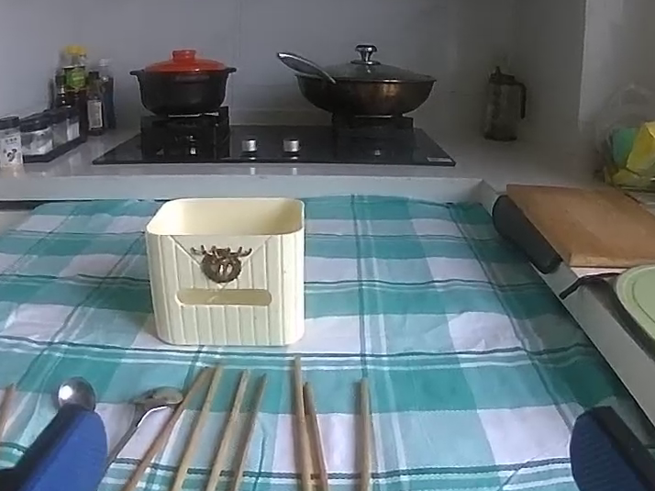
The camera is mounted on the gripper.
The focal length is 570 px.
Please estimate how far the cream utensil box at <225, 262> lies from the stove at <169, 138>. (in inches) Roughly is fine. around 31 in
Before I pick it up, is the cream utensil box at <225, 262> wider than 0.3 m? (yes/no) no
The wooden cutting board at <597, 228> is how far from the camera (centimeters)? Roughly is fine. around 72 cm
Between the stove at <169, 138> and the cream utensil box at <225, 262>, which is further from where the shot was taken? the stove
